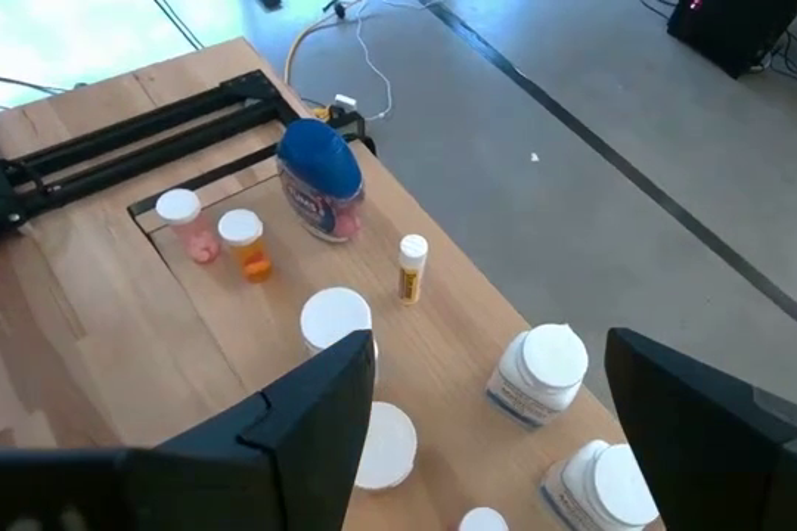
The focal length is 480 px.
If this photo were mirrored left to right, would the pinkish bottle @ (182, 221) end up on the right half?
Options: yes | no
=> yes
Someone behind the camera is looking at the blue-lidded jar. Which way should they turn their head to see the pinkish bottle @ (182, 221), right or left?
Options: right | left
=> left
